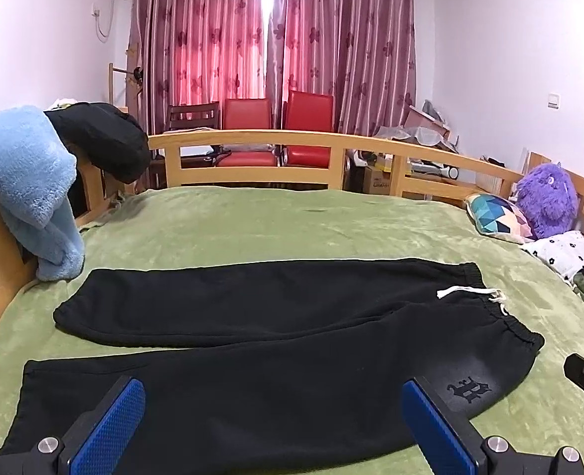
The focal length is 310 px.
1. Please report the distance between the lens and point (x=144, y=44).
79.0 inches
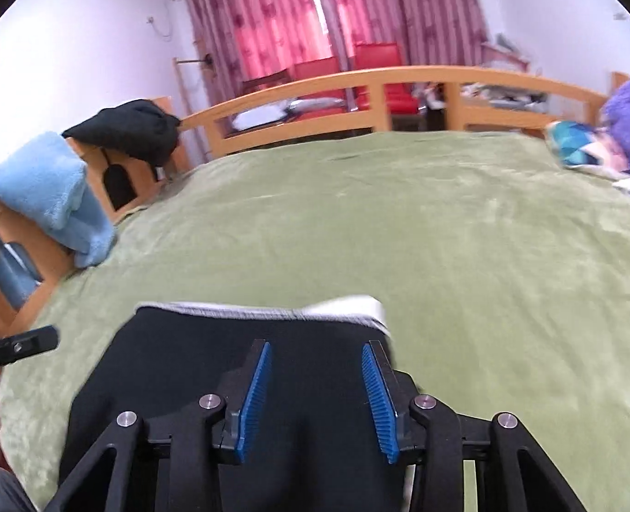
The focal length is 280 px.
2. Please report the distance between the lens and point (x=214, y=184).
34.4 inches
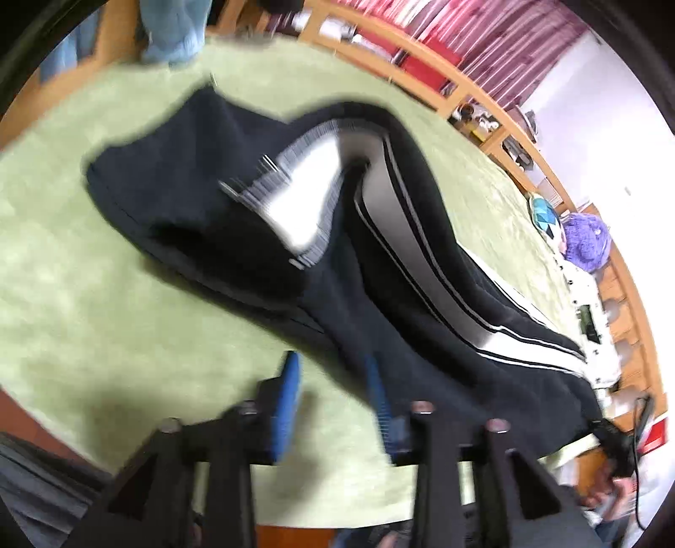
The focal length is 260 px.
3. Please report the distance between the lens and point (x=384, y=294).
7.1 inches
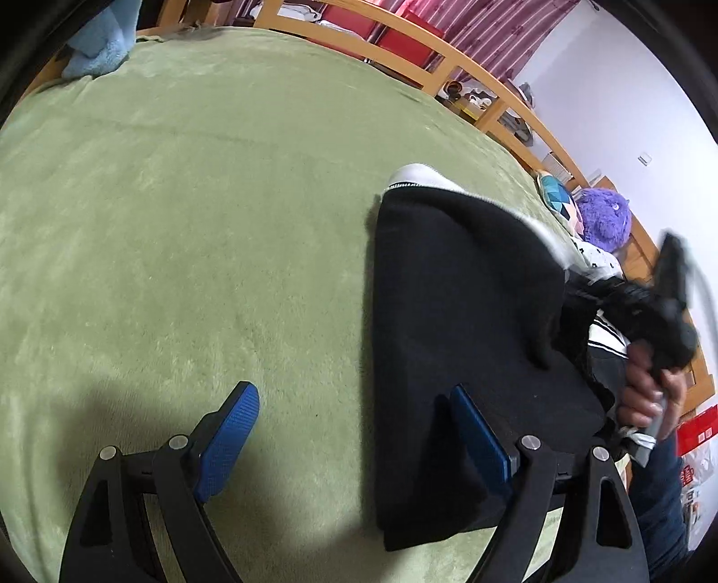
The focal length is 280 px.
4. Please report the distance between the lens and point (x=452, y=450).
4.1 inches
